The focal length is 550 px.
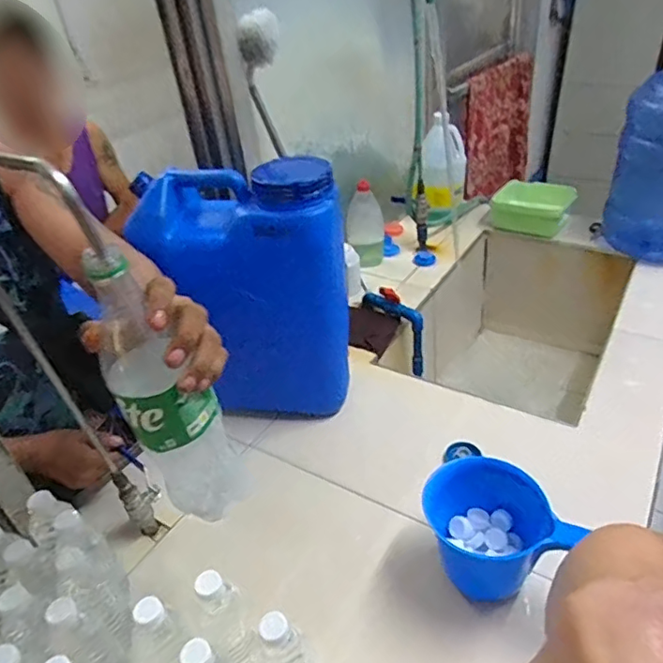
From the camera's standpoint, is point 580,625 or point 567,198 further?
point 567,198

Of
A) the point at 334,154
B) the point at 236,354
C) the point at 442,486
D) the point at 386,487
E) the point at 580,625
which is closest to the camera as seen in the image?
the point at 580,625

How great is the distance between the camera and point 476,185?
1.975m

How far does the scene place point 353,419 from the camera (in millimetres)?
1017

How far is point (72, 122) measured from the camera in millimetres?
1483

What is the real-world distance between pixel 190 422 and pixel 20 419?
1.566ft

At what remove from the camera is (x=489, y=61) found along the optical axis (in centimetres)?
187.6

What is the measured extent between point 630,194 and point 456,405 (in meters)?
0.727

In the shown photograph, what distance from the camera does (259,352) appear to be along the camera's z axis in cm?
92.8

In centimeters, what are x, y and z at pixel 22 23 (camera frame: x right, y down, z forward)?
(-72.8, -72.3, 130.4)

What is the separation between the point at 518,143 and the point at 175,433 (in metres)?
2.235

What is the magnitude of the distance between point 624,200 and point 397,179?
0.608 metres

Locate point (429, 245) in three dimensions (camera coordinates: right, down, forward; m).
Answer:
(0.269, -0.235, 1.498)

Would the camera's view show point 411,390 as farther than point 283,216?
Yes

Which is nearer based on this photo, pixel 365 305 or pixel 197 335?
pixel 197 335

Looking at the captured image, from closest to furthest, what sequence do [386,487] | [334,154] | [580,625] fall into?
1. [580,625]
2. [386,487]
3. [334,154]

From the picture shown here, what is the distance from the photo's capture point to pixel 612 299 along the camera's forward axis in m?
1.434

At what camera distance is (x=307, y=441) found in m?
0.982

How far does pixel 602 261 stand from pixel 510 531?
91.3cm

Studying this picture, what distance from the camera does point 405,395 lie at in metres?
1.045

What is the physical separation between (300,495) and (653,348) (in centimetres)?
72.2

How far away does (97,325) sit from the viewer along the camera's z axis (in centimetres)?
43.5

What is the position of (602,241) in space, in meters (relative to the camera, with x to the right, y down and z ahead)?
(0.704, -0.234, 1.421)
